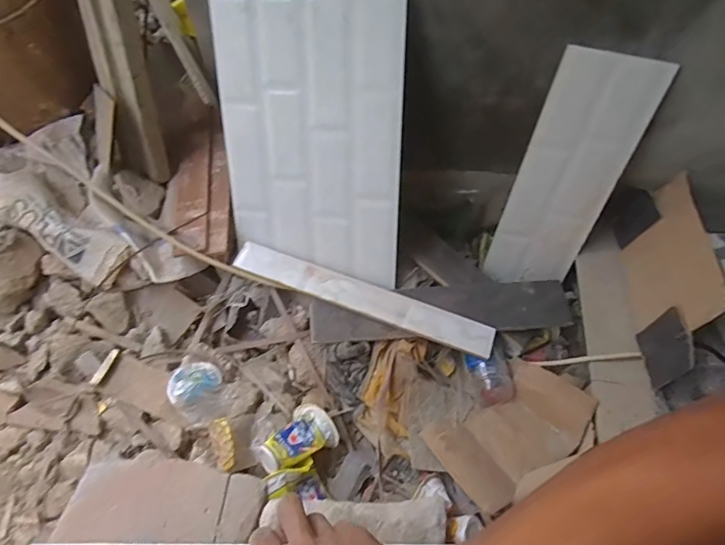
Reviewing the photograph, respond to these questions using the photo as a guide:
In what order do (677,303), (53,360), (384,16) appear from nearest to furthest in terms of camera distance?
1. (384,16)
2. (677,303)
3. (53,360)

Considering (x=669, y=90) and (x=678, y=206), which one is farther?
(x=678, y=206)

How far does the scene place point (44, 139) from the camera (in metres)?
0.738

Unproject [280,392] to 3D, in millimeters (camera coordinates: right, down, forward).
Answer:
(-119, 173, 678)

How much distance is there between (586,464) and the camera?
0.260 metres

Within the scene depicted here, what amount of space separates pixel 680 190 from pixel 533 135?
220 mm

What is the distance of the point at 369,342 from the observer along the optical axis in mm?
679

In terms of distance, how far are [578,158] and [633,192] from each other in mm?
147

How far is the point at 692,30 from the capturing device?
506 mm

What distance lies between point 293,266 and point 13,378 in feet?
1.381

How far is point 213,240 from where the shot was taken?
0.689 meters

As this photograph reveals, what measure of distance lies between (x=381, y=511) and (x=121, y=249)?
0.499 m

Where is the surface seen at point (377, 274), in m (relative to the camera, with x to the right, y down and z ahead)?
(0.022, 0.003, 0.694)

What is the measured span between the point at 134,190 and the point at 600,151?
700 millimetres

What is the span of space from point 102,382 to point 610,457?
0.651 m

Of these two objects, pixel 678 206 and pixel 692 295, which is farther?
pixel 678 206

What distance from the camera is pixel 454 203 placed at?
79.0 centimetres

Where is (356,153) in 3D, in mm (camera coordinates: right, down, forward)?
(-8, -161, 623)

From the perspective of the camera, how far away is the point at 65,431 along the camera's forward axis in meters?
0.639

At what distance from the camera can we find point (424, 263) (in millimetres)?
741

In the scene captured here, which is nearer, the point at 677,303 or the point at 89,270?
the point at 677,303

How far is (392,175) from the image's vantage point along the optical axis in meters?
0.625

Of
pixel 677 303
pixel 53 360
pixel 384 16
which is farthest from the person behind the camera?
pixel 53 360
